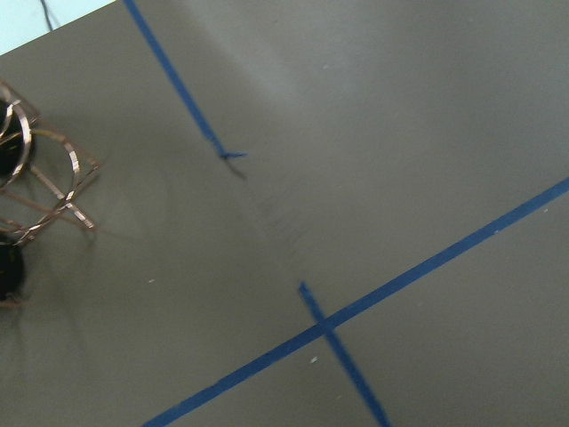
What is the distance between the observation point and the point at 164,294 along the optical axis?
13.95 inches

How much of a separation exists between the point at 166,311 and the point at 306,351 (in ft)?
0.400

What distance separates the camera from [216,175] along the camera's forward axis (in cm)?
37.7

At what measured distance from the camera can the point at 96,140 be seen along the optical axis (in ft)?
1.286

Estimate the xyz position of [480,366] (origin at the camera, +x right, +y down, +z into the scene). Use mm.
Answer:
(153, 118, 323)

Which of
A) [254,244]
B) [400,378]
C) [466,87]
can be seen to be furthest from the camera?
[466,87]

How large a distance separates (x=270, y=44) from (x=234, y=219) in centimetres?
18.0

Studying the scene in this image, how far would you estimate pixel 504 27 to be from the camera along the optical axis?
39.9cm

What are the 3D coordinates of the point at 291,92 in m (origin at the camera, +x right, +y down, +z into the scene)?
(0.006, -0.118, 0.394)

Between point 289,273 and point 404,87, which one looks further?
point 404,87

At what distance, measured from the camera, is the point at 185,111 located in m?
0.395

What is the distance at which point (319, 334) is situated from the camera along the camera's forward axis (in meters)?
0.339

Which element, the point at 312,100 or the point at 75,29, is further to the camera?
the point at 75,29

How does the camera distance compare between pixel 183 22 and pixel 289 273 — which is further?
pixel 183 22

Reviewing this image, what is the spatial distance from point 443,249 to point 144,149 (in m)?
0.282

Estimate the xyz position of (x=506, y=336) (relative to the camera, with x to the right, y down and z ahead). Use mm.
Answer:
(176, 96, 328)

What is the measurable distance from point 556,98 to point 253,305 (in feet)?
1.088

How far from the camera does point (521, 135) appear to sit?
371mm

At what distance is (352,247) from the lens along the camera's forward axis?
0.355m

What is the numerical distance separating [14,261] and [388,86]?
375mm

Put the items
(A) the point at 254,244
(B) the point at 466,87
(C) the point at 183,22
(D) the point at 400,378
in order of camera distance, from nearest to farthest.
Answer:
(D) the point at 400,378 < (A) the point at 254,244 < (B) the point at 466,87 < (C) the point at 183,22

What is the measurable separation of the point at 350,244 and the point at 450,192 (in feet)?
0.324

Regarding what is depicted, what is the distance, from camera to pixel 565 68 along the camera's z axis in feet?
1.261
